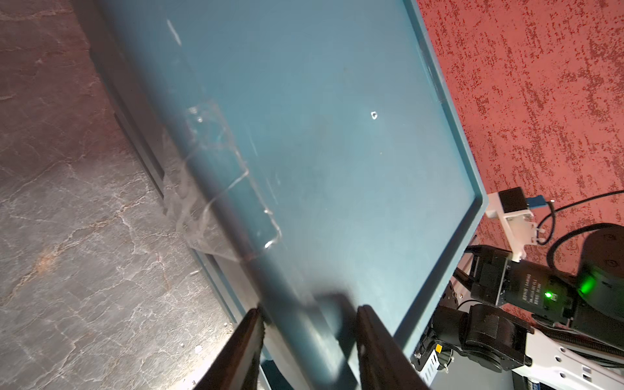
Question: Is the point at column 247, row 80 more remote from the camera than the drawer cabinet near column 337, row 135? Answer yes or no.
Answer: No

